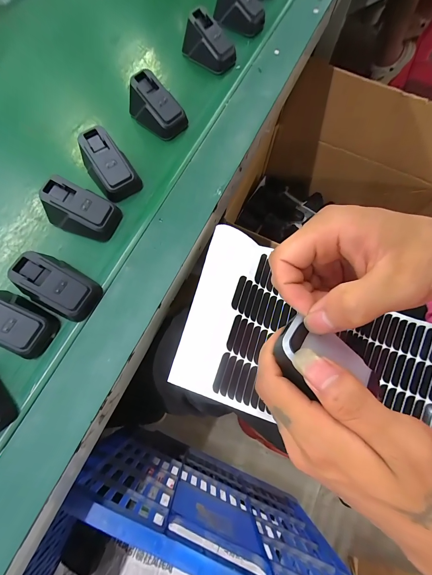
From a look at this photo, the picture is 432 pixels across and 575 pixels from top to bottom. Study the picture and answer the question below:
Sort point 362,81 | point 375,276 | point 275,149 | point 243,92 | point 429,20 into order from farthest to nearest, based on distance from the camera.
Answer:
point 429,20, point 275,149, point 362,81, point 243,92, point 375,276

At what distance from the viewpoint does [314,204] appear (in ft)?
3.06

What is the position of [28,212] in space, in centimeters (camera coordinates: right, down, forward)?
(-20.4, -8.2, 29.0)

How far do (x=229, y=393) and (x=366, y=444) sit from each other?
134 mm

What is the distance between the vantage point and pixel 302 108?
0.66 m

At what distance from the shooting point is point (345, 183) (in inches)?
32.55

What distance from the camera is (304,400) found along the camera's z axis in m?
0.15

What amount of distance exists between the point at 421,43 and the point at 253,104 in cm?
121.2

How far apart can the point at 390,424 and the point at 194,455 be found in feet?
2.01

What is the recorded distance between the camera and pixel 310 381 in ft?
0.47

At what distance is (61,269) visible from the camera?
23.7 cm

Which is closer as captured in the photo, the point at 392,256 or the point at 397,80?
the point at 392,256

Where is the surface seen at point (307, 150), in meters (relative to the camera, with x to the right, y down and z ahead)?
(0.267, -0.401, 0.778)

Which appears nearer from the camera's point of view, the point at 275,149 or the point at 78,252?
the point at 78,252

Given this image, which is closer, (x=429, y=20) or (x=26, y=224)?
(x=26, y=224)

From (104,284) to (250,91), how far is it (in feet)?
0.97

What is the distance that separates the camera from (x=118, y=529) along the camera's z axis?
274mm

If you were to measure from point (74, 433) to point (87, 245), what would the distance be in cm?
17.6

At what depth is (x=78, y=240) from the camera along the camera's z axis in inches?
10.98

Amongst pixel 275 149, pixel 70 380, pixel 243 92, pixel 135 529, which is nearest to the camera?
pixel 70 380

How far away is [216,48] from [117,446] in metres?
0.64

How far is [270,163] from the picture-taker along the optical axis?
836mm

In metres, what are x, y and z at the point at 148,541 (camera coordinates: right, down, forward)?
(-0.068, 0.258, 0.270)
